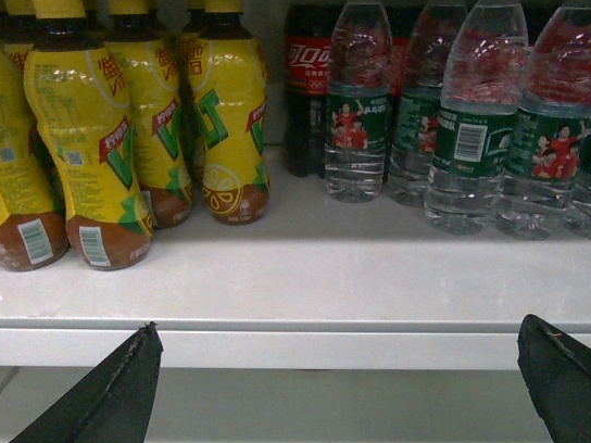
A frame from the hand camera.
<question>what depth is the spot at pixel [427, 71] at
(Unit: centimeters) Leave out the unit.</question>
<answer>41.2</answer>
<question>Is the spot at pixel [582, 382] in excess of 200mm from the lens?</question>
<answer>No</answer>
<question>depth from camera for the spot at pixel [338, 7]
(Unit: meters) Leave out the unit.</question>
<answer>0.457</answer>
